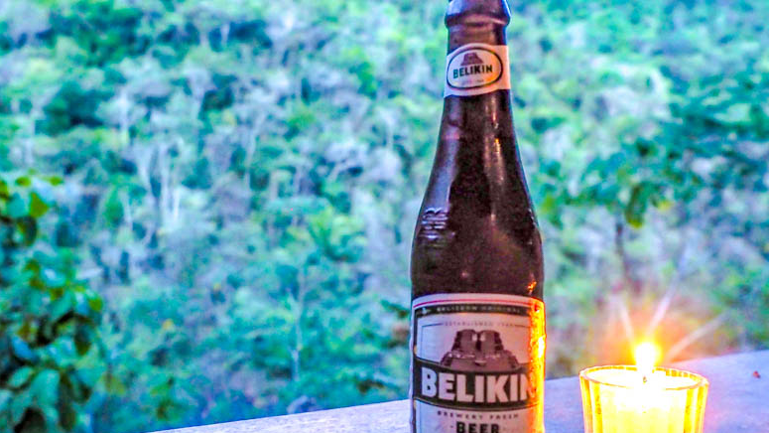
(1) how far away is the bottle label at pixel (476, 392) from the candle at pixel (643, 432)
Options: 0.388 m | 0.190 m | 0.093 m
Solution: 0.093 m
(2) Find the true width of the neck label at pixel (477, 70).
Options: 0.097 m | 0.052 m | 0.015 m | 0.027 m
Solution: 0.027 m
(3) Quick one: depth of the beer bottle at pixel (477, 300)?
Options: 0.408 m | 0.232 m
Solution: 0.408 m
(4) Can you tell how far the bottle label at pixel (476, 392) is from the camera?
Options: 0.046 m | 0.095 m | 0.197 m | 0.407 m
Solution: 0.407 m
